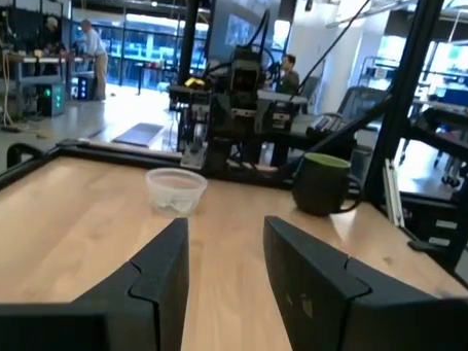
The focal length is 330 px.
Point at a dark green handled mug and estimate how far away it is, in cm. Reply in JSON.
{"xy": [323, 182], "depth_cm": 61.7}
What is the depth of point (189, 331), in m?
0.325
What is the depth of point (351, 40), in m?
4.674
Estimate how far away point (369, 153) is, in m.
0.778
